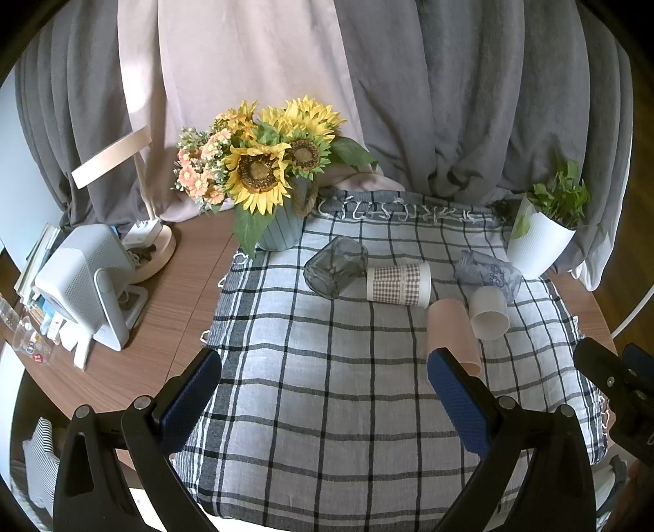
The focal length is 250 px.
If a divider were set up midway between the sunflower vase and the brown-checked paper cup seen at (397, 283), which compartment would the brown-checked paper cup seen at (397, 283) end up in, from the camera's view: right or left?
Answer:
Right
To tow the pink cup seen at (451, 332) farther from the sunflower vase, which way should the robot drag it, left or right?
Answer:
Right
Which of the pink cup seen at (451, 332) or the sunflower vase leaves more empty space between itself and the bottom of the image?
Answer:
The sunflower vase
